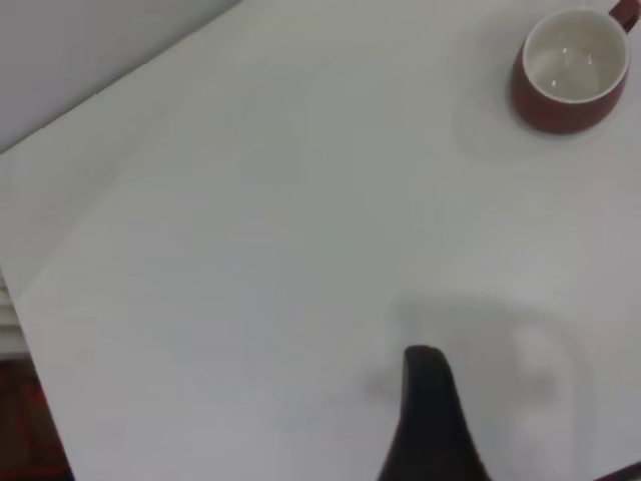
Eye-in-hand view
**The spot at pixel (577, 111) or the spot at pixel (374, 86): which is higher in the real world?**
The spot at pixel (577, 111)

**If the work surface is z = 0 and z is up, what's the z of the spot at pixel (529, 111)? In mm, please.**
About 24 mm

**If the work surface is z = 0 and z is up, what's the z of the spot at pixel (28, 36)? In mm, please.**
About 119 mm

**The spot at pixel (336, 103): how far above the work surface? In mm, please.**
About 0 mm

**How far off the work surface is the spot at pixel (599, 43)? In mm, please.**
About 41 mm

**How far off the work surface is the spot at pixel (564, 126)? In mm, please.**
About 20 mm

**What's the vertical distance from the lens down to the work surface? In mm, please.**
About 595 mm

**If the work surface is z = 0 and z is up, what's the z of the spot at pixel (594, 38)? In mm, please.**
About 43 mm

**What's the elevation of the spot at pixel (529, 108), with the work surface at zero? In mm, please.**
About 28 mm

